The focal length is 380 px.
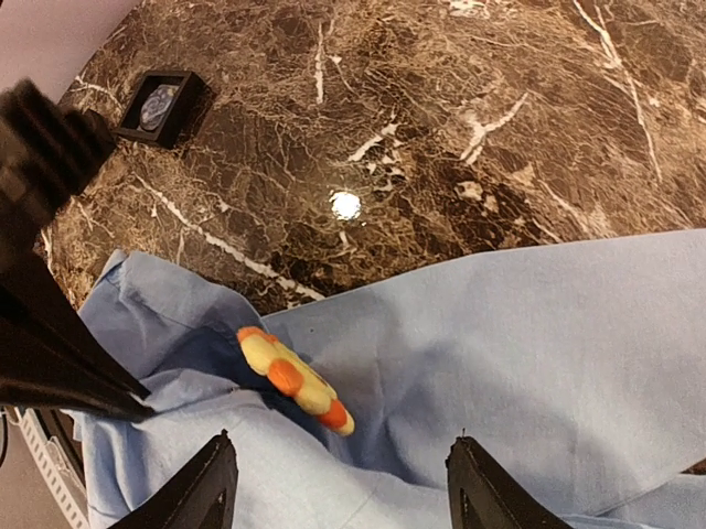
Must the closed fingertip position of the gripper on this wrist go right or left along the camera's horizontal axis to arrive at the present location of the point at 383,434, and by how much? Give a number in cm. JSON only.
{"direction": "right", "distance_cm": 2.2}

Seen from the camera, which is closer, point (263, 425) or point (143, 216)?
point (263, 425)

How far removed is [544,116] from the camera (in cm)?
20.8

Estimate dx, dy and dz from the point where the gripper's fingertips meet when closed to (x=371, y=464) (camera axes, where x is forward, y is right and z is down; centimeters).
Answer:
(9.4, 1.5, 5.7)

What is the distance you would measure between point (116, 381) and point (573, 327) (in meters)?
0.224

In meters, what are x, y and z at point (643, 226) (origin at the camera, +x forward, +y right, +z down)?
(0.180, 0.184, -0.024)

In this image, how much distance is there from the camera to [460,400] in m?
0.190

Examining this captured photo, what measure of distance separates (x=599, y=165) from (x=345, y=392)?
0.683 feet

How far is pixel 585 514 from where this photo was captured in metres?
0.153

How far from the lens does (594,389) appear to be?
171 millimetres

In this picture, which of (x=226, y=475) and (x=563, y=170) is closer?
(x=226, y=475)

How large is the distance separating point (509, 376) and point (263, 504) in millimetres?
140

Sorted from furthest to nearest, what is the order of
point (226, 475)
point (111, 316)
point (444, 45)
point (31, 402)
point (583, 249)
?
point (444, 45) → point (583, 249) → point (111, 316) → point (31, 402) → point (226, 475)

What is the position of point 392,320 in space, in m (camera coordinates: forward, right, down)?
(0.211, 0.028, 0.031)

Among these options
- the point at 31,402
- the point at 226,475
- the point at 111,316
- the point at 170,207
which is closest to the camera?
the point at 226,475

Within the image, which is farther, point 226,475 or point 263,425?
point 263,425

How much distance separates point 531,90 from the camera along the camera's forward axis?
21.3 cm

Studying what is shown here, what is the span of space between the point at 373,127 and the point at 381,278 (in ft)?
0.331

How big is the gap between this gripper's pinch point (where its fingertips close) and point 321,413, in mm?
58

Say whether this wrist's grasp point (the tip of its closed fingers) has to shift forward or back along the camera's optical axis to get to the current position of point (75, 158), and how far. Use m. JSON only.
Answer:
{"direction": "back", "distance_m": 0.039}

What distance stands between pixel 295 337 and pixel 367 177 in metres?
0.109

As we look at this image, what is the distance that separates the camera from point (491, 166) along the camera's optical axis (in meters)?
0.213

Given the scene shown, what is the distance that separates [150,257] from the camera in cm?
17.5

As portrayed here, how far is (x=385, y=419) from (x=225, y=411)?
9.7 centimetres

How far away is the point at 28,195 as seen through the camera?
0.148ft

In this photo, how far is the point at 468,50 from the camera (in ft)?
0.754

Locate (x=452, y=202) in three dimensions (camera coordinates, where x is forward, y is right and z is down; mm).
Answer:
(217, 66, -38)
